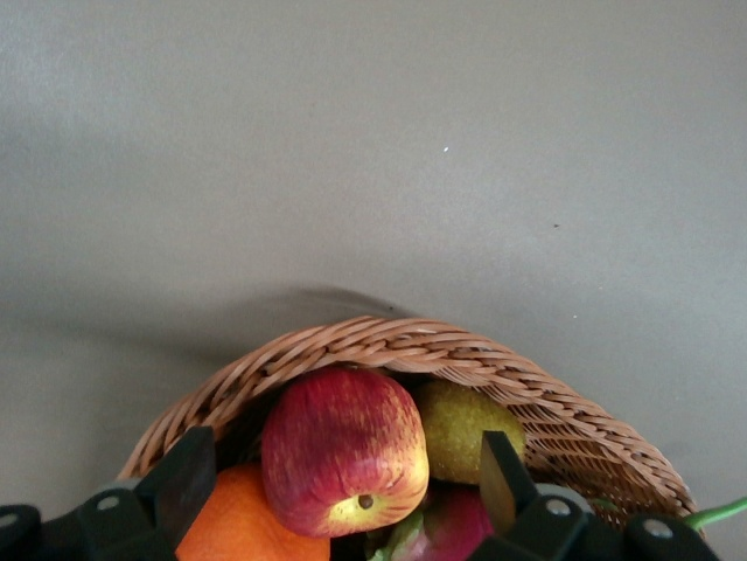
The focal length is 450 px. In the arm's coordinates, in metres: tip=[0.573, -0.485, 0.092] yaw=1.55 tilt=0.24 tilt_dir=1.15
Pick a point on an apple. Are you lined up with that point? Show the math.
Apple: at (344, 450)
Going straight down, the gripper lands at: (347, 452)
Offset right in the picture ≈ 0.000 m
Offset up in the picture ≈ 0.000 m
Picture right, in the arm's axes = (cos(yaw), sin(yaw)) = (cos(1.55), sin(1.55)) = (0.021, 1.000)
Picture up, in the arm's axes = (-sin(yaw), cos(yaw)) = (-1.000, 0.021)
Move = offset right × picture right + offset up × picture up = 0.000 × (0.021, 1.000) + 0.000 × (-1.000, 0.021) = (0.000, 0.000) m
Goal = tip + move = (0.573, -0.485) + (0.000, 0.000) = (0.573, -0.485) m
Length of the move = √(0.000² + 0.000²) = 0.000 m
Lined up (within 0.02 m)? 0.000 < 0.02, so yes
